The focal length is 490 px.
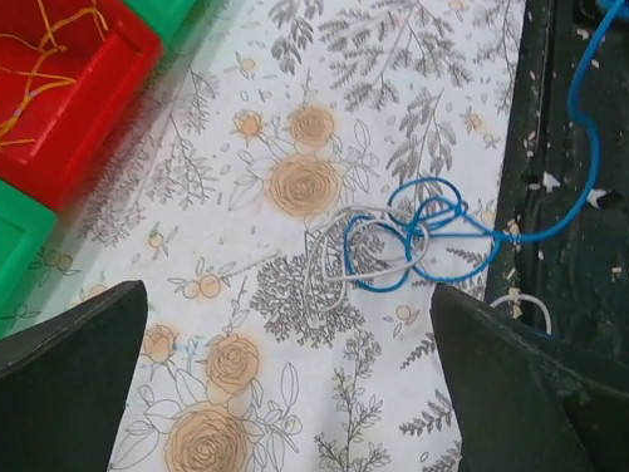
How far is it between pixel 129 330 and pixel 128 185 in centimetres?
17.1

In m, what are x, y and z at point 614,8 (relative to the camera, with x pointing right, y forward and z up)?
(0.197, 0.329, 0.150)

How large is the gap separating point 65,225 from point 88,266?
0.031m

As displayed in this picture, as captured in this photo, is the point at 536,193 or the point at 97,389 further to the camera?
the point at 536,193

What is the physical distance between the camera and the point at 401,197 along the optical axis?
0.921 ft

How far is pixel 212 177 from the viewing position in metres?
0.287

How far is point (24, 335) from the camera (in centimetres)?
9.7

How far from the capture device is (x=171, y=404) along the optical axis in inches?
9.32

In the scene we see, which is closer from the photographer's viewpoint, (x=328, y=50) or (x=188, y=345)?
(x=188, y=345)

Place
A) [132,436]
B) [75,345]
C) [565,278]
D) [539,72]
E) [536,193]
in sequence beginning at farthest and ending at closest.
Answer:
[539,72]
[536,193]
[565,278]
[132,436]
[75,345]

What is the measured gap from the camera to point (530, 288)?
10.42 inches

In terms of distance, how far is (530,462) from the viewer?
0.298 feet

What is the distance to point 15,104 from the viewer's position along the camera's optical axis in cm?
30.6

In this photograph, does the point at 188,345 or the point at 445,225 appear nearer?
the point at 188,345

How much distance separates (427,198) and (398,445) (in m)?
0.131

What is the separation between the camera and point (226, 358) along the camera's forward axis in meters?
0.246

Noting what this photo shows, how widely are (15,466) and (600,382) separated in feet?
0.313

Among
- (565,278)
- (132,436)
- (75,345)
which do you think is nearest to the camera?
(75,345)

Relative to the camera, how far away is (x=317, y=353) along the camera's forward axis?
0.246 m

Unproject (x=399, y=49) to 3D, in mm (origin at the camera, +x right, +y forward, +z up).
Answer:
(56, 324, 122)

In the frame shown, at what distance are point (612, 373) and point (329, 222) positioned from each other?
19.7cm

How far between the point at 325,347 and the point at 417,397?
5.0 centimetres

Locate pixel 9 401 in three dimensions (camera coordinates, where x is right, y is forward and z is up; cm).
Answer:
(-4.9, 7.6, -2.7)
